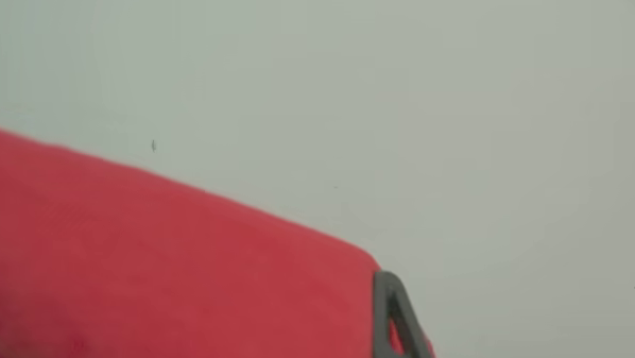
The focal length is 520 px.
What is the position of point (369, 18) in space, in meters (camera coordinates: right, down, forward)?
(0.043, -0.130, 0.442)

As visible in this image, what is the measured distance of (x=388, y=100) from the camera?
1.494 ft

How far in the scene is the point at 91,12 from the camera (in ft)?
1.40

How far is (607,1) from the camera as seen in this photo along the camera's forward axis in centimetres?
45.1

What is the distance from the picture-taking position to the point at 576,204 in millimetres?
486

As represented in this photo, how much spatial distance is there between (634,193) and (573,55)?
6.04 inches

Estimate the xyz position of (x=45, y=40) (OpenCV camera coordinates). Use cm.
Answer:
(-20.5, -10.3, 42.8)

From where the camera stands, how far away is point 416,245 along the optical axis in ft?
1.58

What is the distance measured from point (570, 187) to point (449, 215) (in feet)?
0.40

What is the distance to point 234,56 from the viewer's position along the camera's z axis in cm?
44.1

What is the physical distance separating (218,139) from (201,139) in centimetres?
1.4

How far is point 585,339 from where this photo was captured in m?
0.52

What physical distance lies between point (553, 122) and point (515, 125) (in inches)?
1.49

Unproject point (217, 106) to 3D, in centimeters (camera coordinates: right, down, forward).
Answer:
(-8.1, -5.7, 44.6)

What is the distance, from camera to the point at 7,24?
424mm

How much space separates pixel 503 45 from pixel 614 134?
0.465 ft

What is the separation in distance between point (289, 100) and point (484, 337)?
0.30 meters

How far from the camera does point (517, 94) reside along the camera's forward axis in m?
0.46
